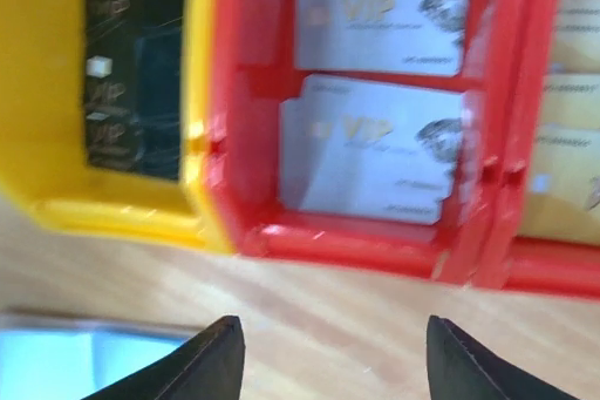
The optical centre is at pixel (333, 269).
**Question:** What translation, in mm, carries the fingertip point onto the VIP credit card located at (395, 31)? Express it along the camera axes: x right, y down, z forward.
**Answer:** (38, -140, 107)

